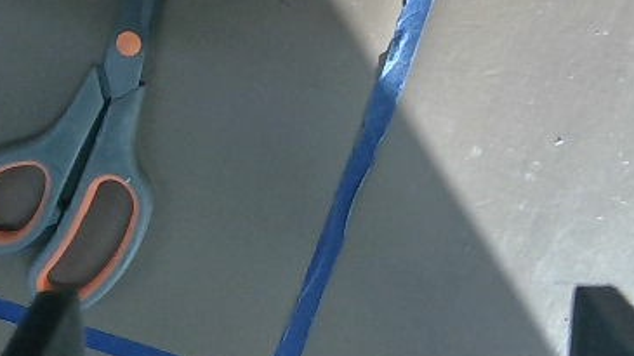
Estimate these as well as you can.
Prompt: Ignoring the half of the frame that the scissors is in, which half remains to look at, right or left?
[A] left [B] right
Response: B

Prompt: Is the horizontal gap from the handle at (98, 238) to the left edge bigger than half the image width?
[A] no [B] yes
Response: A

